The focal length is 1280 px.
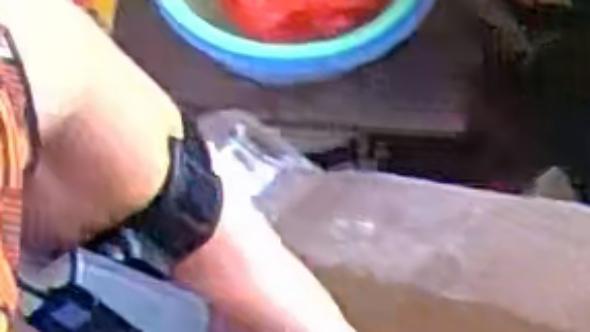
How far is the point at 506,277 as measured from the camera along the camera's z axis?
2.954 ft

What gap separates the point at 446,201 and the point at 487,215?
5.8 cm

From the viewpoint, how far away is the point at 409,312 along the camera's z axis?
3.108 ft

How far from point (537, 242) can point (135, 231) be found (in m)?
0.495

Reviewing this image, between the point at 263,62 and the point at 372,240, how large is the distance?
0.314m

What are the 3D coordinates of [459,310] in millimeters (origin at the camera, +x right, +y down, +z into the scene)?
(117, 102, 911)

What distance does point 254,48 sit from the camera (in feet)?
4.261

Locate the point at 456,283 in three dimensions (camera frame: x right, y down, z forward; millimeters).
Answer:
(116, 84, 918)

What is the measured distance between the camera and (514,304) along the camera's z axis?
0.872 m

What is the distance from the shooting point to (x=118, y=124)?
48.8 centimetres

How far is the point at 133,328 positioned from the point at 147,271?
0.025m

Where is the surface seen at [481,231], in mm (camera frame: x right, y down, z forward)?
(147, 52, 1005)

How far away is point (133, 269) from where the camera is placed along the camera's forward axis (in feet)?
1.632

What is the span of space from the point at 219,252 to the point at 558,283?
38.7cm

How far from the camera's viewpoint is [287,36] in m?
1.317

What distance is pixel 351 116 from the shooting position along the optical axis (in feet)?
4.647

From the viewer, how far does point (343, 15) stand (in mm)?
1313
